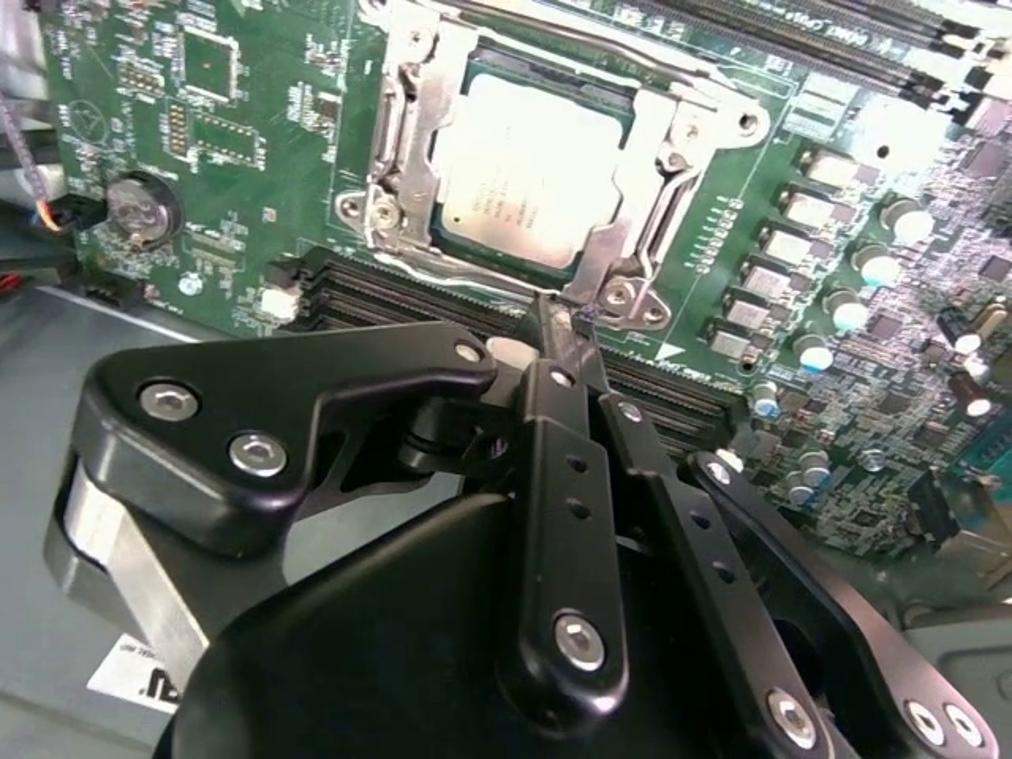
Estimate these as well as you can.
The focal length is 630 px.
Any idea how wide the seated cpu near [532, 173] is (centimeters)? 4.5 centimeters.
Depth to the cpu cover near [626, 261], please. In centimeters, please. 17.0 centimeters.
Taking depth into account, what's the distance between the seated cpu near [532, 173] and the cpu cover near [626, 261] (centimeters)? 3.5 centimeters.
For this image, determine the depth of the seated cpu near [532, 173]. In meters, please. 0.159 meters.
